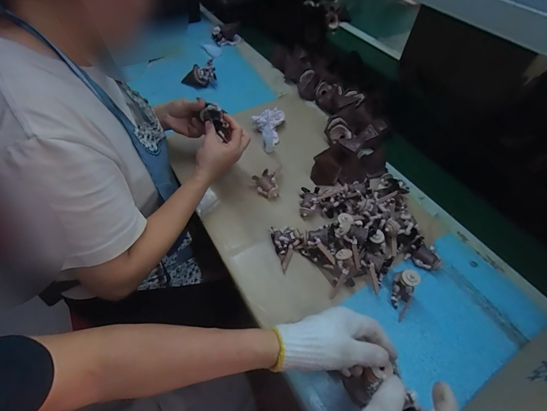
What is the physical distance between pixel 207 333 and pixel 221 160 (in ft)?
0.943

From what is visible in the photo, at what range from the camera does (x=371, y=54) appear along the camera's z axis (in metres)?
1.001

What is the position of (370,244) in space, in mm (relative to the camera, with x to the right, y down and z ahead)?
(172, 69, 515)

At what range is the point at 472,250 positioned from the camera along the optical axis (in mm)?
549

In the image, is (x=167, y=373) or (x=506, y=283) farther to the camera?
(x=506, y=283)

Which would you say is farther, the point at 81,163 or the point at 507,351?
the point at 507,351

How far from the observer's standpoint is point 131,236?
16.44 inches

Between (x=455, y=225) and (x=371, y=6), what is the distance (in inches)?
50.50

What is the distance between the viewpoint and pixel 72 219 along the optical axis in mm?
360

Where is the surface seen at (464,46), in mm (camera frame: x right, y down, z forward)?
(540, -449, 824)

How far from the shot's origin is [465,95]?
84.6 cm

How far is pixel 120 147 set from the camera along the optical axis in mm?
439

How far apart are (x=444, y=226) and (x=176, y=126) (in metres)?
0.585

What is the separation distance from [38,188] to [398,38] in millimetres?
1233

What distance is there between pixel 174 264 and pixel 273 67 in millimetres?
673

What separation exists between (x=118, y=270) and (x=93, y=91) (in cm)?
25.0

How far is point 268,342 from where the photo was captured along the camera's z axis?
1.147ft

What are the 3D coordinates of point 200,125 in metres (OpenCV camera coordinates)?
(-0.149, -0.164, 0.597)

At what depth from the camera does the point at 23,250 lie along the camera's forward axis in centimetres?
90.3

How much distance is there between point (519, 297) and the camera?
1.625 feet

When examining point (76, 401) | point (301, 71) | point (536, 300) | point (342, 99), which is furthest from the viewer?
point (301, 71)

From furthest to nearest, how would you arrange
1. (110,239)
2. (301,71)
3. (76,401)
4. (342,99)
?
(301,71) > (342,99) > (110,239) > (76,401)

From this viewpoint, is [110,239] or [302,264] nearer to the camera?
[110,239]
